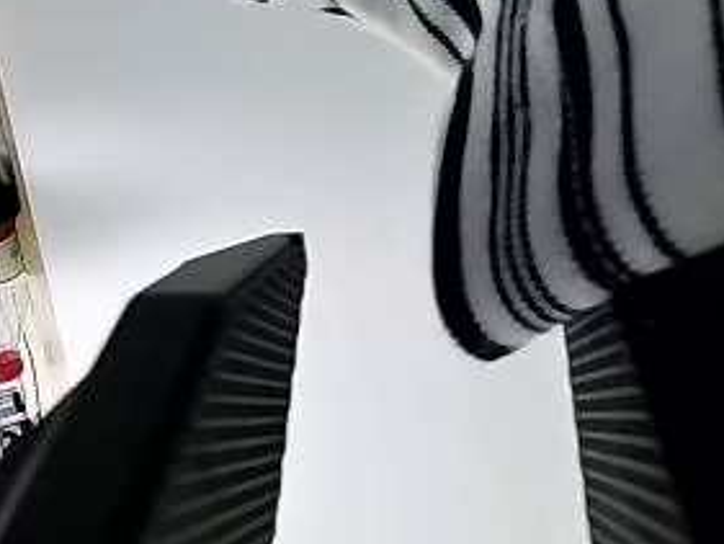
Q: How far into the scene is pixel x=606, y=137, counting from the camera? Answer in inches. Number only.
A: 2.7
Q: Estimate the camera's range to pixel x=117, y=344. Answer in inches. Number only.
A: 2.8
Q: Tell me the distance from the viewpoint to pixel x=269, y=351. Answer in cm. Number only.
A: 8.0
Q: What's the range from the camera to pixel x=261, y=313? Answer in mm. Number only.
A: 77
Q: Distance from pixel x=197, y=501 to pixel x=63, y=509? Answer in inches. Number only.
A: 0.4
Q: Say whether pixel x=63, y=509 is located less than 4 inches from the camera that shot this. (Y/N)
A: Y
